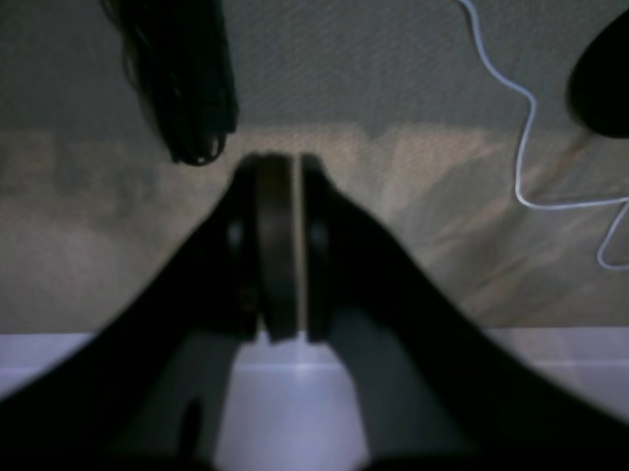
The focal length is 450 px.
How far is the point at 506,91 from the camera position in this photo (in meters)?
0.628

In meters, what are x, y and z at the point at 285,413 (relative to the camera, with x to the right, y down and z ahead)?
(-0.063, 0.375, 0.947)

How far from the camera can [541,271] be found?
3.087 feet

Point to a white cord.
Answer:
[529,129]

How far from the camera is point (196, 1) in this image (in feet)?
1.491

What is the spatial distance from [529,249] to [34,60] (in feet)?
2.892

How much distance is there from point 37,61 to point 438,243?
0.699 m

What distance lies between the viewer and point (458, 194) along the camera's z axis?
76.4 cm

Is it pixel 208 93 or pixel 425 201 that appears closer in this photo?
pixel 208 93

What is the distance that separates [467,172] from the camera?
73.0 cm

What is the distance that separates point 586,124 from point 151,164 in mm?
656

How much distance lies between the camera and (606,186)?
783 mm

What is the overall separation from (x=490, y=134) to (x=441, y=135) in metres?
0.076

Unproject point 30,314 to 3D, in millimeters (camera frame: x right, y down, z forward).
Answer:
(-596, 165, 910)

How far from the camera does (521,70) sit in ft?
1.999

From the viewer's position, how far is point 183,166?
2.242 ft

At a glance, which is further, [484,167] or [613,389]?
[613,389]
